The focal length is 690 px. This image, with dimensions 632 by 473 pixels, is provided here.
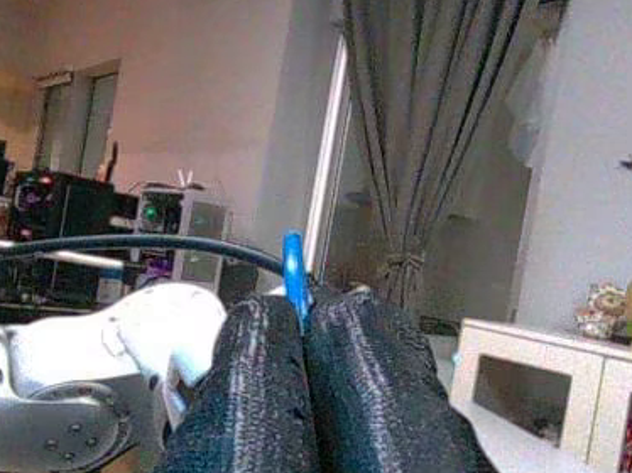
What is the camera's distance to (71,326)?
290mm

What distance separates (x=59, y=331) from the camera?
286 millimetres

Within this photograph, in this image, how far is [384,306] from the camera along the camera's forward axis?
0.086 metres

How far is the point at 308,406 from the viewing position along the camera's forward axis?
7.0 cm

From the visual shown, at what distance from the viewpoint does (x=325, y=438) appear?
68 millimetres

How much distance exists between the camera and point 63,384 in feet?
0.879
